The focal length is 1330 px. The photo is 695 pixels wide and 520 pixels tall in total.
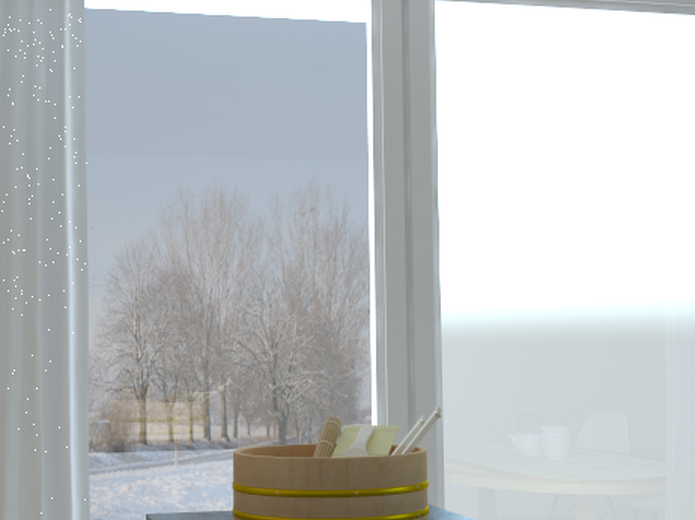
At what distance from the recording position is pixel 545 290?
13.8ft

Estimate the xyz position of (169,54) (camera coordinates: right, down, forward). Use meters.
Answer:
(-0.53, -0.61, 3.95)

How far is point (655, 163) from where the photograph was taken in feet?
14.2

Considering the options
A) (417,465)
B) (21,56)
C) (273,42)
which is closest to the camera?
(417,465)

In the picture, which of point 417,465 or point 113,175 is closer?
point 417,465

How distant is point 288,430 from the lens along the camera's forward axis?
156 inches

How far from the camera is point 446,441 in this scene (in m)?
4.09

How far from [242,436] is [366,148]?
37.5 inches

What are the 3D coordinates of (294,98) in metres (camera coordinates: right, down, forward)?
(-0.16, -0.49, 4.04)

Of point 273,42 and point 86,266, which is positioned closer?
point 86,266

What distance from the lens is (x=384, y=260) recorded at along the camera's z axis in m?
4.05

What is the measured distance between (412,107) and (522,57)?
0.42 m

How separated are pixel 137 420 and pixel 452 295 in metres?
1.03

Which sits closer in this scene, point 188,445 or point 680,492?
point 188,445

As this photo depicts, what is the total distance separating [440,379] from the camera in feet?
13.4

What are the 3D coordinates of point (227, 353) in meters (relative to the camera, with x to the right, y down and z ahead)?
(-0.35, 0.28, 3.93)

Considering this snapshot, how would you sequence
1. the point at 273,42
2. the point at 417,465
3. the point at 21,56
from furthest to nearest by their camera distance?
the point at 273,42 → the point at 21,56 → the point at 417,465

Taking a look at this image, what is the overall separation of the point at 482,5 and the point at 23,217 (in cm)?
160

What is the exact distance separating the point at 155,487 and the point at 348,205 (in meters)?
1.02

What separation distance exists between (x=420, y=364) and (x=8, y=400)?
4.04 ft

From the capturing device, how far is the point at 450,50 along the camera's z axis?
418cm

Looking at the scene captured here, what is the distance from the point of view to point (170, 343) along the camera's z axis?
3.89m

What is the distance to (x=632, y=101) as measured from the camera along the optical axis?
4.34 meters
